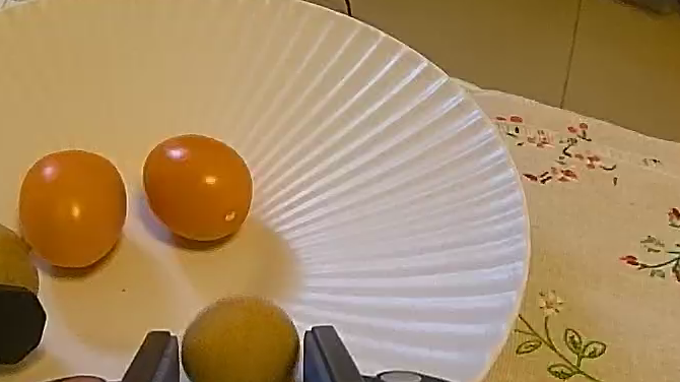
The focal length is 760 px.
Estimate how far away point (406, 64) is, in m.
0.242
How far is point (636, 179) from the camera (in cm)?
25.2
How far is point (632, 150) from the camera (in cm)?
26.4
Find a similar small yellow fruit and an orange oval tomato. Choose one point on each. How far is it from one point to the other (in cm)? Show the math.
Similar small yellow fruit: at (238, 353), depth: about 14.4 cm
Orange oval tomato: at (198, 183), depth: about 21.5 cm
Gap across the image: about 3.4 cm
Depth gap = 21.5 - 14.4 = 7.1 cm
Total distance = sqrt(gap across the image^2 + depth gap^2) = sqrt(3.4^2 + 7.1^2) = 7.9 cm
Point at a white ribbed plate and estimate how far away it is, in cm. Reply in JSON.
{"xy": [385, 229], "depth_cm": 21.2}
